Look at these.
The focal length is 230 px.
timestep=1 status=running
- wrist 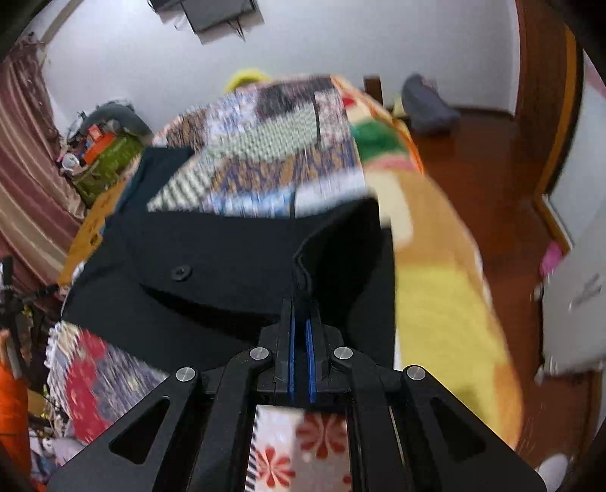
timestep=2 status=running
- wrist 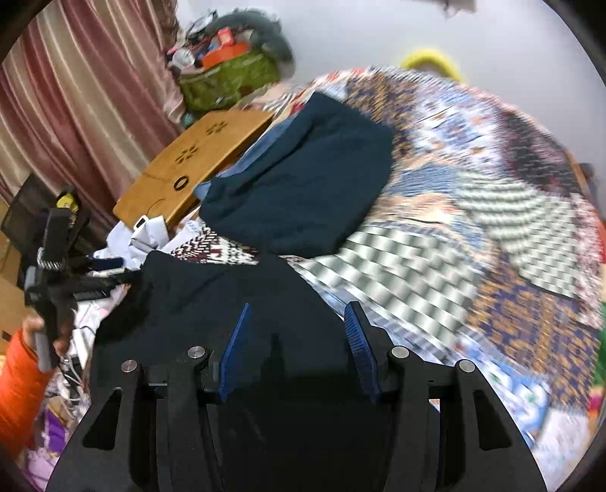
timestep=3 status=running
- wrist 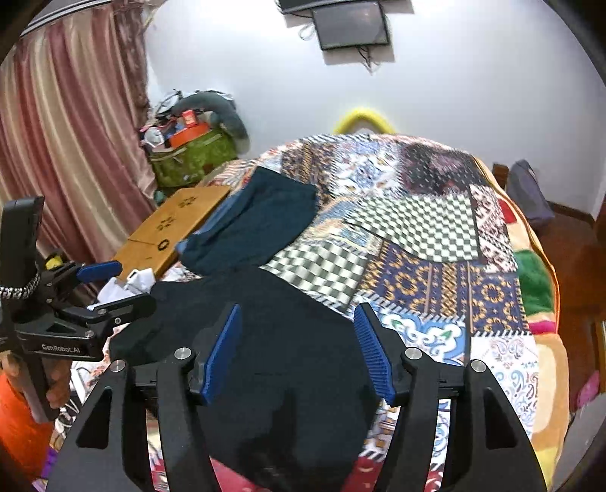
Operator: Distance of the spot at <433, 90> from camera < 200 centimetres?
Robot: yes
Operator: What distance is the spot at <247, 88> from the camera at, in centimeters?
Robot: 134.1
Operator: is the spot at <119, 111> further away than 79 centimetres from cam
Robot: yes
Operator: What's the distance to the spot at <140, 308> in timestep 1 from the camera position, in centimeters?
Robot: 21.5
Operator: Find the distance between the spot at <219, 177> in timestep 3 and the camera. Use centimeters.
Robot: 101.1
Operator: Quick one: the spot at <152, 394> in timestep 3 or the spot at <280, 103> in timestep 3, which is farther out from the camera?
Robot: spot at <280, 103> in timestep 3
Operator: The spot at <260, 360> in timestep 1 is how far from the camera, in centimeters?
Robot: 7.5
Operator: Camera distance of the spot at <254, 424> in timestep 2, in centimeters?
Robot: 13.3
